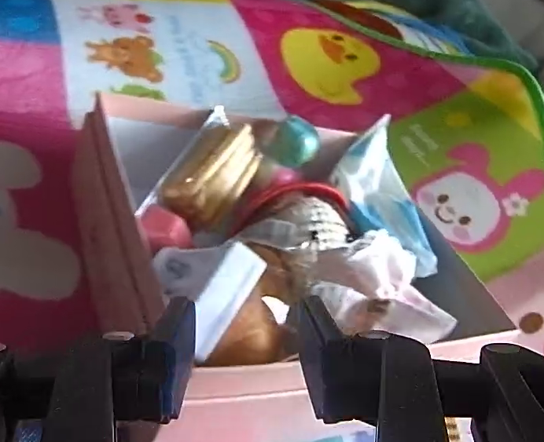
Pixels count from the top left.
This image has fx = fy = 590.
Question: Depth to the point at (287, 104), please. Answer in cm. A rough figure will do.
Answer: The camera is 53 centimeters from the point at (287, 104).

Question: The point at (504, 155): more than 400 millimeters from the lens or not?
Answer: yes

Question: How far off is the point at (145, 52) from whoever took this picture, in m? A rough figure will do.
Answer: 0.49 meters.

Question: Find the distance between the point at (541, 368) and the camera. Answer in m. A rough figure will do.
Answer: The point at (541, 368) sits about 0.09 meters away.

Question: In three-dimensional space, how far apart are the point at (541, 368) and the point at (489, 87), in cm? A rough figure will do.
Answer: My estimate is 52 centimeters.

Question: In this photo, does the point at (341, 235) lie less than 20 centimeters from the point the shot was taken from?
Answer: no

